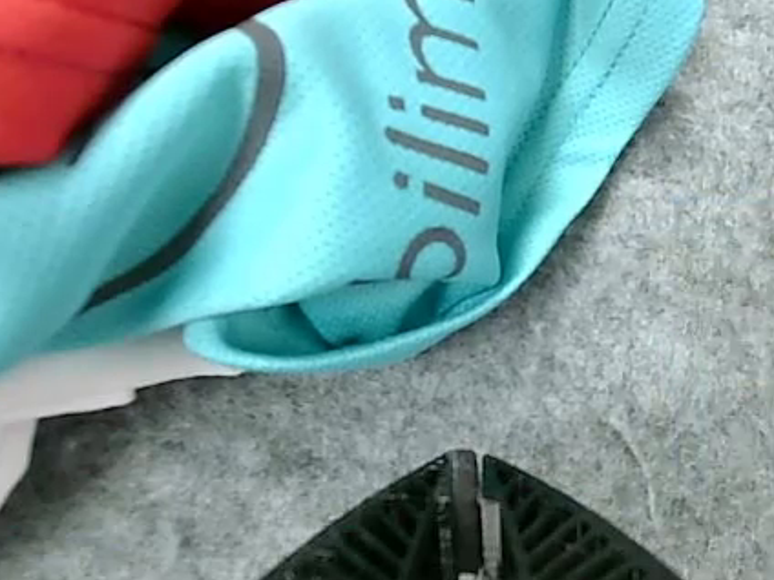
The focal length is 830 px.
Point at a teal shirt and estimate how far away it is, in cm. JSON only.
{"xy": [371, 186], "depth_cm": 11.9}
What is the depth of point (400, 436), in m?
0.162
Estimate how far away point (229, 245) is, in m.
0.118
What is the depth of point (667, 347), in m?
0.172
